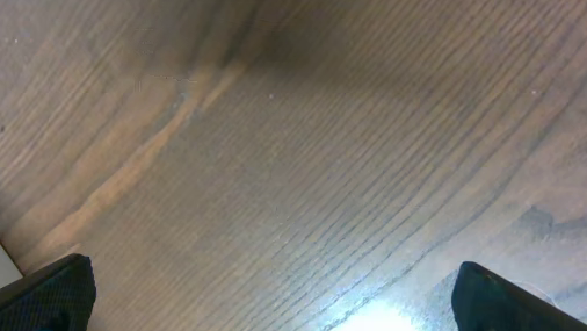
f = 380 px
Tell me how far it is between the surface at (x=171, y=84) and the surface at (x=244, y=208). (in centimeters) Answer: 10 cm
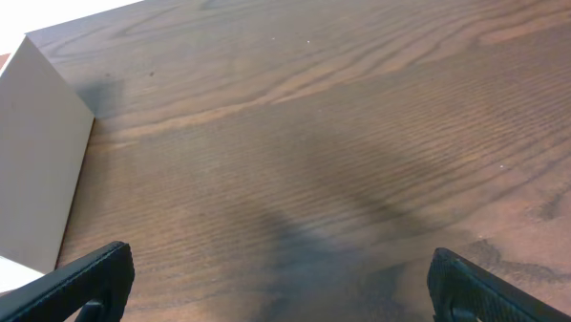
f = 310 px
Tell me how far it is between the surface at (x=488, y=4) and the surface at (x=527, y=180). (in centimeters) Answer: 25 cm
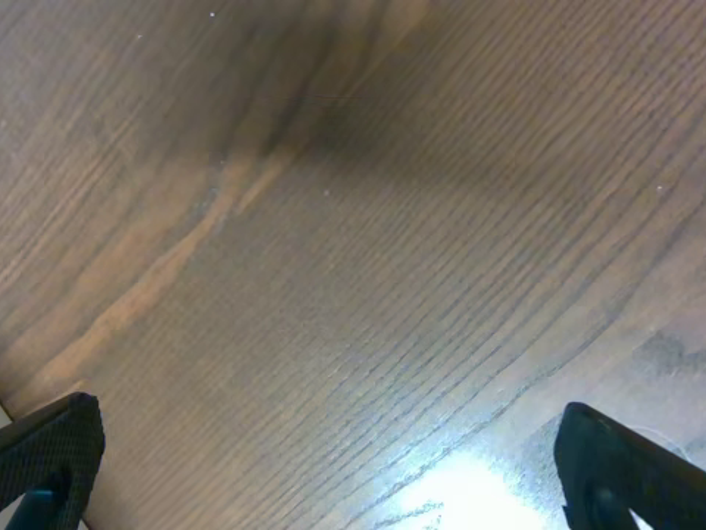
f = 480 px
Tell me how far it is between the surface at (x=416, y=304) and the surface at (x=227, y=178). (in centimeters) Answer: 12 cm
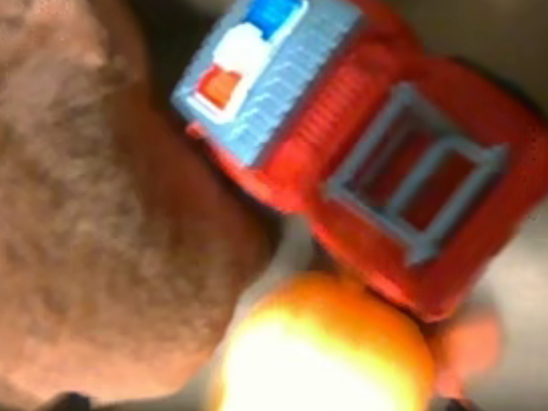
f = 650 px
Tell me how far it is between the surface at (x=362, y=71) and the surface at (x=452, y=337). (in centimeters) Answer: 9 cm
